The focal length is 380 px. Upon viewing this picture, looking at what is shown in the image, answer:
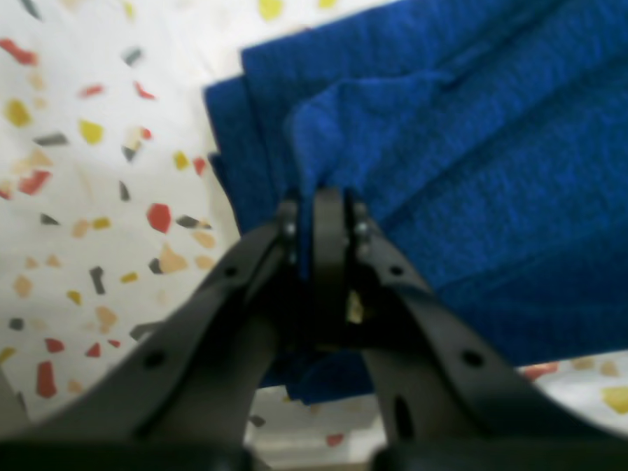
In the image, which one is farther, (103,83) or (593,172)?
(103,83)

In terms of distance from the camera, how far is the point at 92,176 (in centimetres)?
18.5

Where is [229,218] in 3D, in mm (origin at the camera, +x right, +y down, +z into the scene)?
(-40, -8, 179)

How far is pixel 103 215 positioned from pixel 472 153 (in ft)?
0.562

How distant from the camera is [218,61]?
6.44 inches

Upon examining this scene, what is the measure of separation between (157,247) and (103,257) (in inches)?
1.20

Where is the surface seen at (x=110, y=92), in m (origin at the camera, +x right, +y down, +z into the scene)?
(-0.093, -0.066, 0.174)

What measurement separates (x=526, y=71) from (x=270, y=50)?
99 mm

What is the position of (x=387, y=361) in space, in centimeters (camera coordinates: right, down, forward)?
(1.7, 2.9, 8.7)

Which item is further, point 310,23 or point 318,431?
point 318,431

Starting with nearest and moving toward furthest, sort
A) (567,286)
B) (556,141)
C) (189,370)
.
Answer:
1. (189,370)
2. (556,141)
3. (567,286)

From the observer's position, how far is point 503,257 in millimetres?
148

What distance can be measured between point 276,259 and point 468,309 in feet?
0.328

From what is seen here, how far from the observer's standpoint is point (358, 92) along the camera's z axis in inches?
5.56

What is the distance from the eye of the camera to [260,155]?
0.165m

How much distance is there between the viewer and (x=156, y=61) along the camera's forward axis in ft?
0.551

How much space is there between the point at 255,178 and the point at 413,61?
7.9 cm

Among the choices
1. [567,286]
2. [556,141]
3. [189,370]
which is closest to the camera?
[189,370]

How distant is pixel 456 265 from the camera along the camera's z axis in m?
0.149

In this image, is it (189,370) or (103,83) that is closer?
(189,370)

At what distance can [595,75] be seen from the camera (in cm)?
14.2

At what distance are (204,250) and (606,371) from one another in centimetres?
18.7

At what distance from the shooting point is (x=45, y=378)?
0.674 feet
